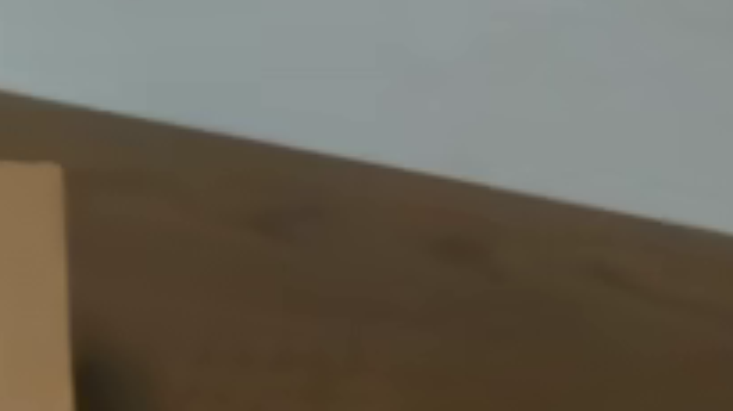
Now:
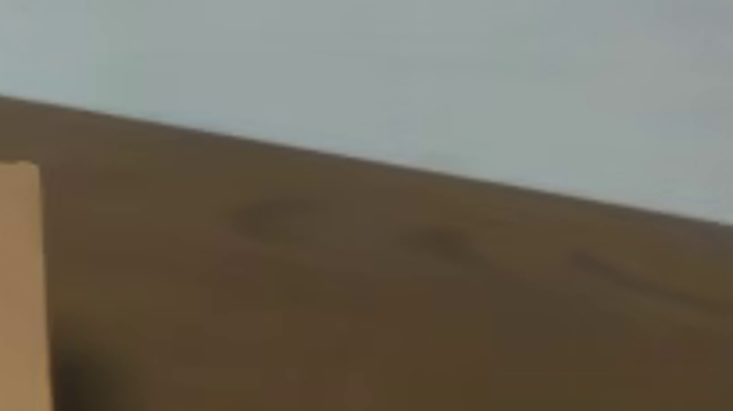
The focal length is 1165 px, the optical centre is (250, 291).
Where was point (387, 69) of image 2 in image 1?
[409, 77]
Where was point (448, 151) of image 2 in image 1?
[468, 160]
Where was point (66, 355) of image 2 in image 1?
[83, 356]
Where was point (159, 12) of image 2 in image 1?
[181, 15]
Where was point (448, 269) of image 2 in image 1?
[466, 278]
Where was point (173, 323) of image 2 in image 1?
[190, 326]
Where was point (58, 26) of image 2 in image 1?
[81, 28]
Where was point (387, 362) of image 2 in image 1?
[404, 370]
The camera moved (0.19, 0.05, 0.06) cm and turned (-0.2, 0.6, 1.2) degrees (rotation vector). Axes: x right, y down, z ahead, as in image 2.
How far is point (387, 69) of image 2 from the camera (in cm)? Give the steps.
In image 1: (409, 77)
Lens distortion: small
Without the rotation = (409, 77) rotated by (0.2, -0.6, -1.2) degrees = (392, 70)
Disparity in x = 392 − 387 = 5 px, too small to triangulate
Depth by eye ≈ 60.2 cm
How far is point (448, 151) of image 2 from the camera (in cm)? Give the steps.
In image 1: (468, 160)
Lens distortion: small
Without the rotation = (468, 160) rotated by (0.2, -0.6, -1.2) degrees = (453, 152)
Disparity in x = 453 − 448 = 5 px, too small to triangulate
Depth by eye ≈ 62.3 cm
